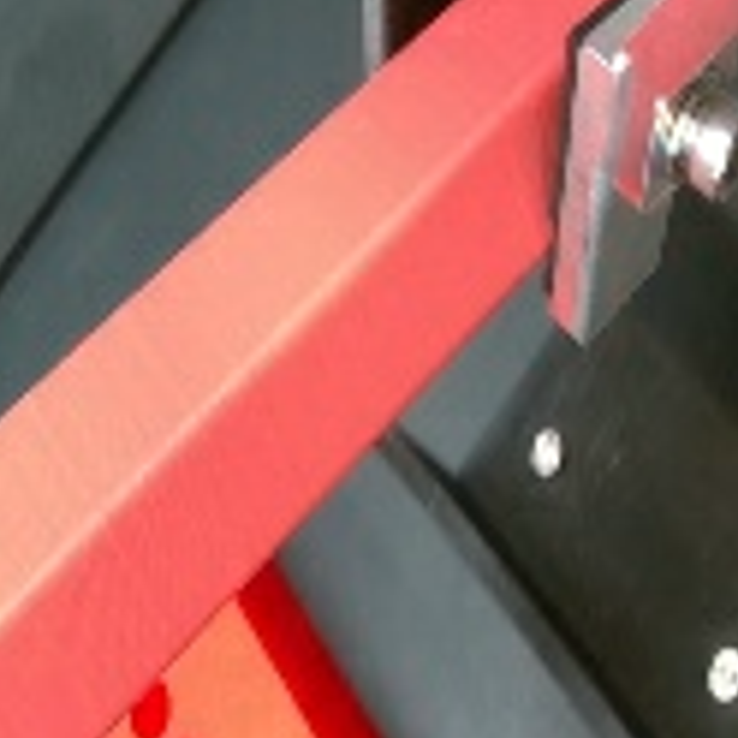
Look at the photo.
please estimate depth for the spot at 562,294
Answer:
14.3 cm
Looking at this photo, what's the depth of the spot at 711,92?
Answer:
11.9 cm
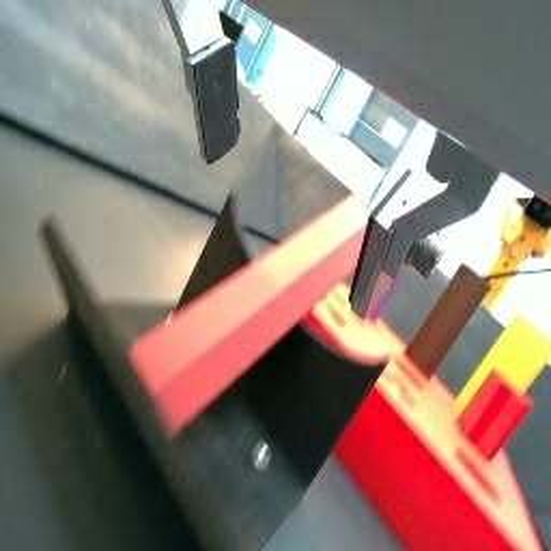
please estimate depth for the spot at 80,218
Answer:
23.6 cm
Looking at this photo, what's the depth of the spot at 100,242?
Answer:
23.0 cm
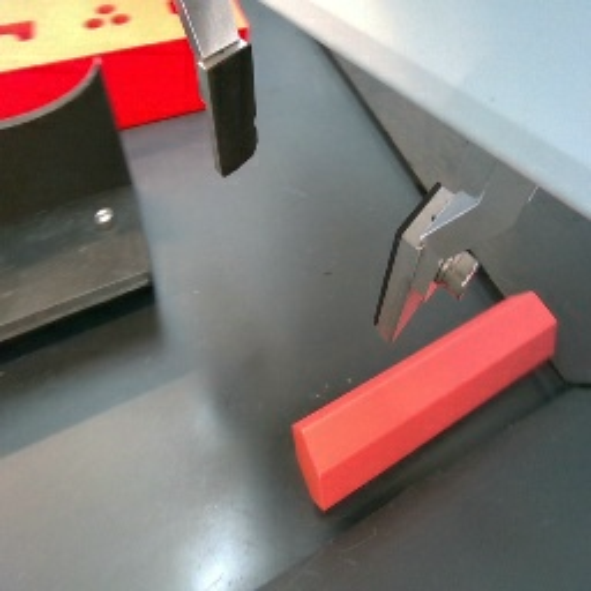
please estimate depth for the spot at 241,515
Answer:
17.2 cm
Looking at this photo, what's the depth of the spot at 379,275?
Answer:
24.3 cm
